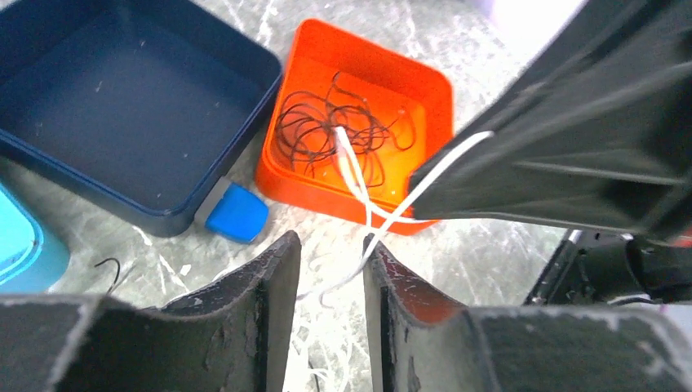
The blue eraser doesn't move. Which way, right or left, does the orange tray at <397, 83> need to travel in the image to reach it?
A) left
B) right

A)

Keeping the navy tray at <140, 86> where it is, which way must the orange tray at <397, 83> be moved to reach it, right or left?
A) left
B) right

A)

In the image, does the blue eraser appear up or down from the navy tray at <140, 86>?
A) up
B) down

B)

